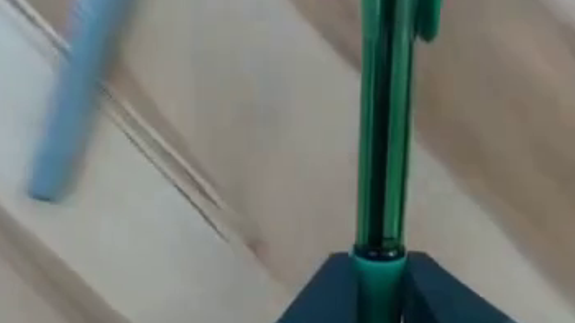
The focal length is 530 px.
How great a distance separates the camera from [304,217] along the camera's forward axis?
0.430ft

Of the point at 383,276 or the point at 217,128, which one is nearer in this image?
the point at 383,276

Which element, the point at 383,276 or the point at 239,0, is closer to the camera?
the point at 383,276

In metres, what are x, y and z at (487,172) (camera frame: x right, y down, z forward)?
(0.048, 0.003, 0.123)

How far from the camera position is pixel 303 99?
125 millimetres

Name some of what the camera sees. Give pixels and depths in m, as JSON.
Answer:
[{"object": "grey stick", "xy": [94, 46], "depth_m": 0.128}, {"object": "green pen", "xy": [383, 87], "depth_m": 0.088}]

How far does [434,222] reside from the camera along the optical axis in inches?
5.00

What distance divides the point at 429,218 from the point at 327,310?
0.190ft

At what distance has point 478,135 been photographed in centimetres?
12.1

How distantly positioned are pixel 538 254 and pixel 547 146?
0.027 metres

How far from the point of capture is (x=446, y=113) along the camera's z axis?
4.77 inches

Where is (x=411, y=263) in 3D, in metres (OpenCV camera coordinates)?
(0.023, 0.019, 0.098)

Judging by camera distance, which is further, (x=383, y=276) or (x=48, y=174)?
(x=48, y=174)

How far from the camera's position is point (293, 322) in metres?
0.074

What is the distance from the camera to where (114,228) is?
13.8cm

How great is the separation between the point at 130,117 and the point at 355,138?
0.177 ft

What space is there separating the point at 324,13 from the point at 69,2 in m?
0.058

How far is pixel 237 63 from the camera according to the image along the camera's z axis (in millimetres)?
125
